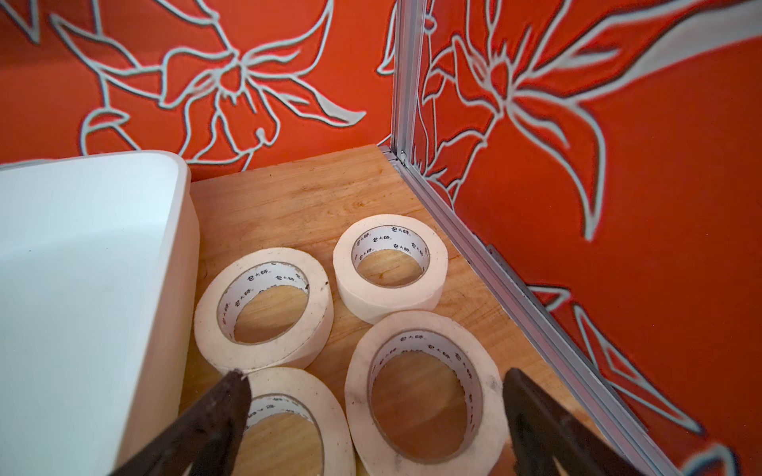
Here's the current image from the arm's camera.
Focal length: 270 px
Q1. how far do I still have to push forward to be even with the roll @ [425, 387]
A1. around 8.4 centimeters

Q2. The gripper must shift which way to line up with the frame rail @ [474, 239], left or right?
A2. right

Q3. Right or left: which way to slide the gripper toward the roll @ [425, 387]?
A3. right

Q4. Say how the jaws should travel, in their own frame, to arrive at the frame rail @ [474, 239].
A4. 14.5 centimeters right / 9.4 centimeters down / 28.4 centimeters forward

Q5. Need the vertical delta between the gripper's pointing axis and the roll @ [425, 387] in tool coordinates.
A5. 12.0 centimeters down

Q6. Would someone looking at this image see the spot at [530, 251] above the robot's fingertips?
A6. yes

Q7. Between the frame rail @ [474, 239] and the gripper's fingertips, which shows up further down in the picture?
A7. the gripper's fingertips

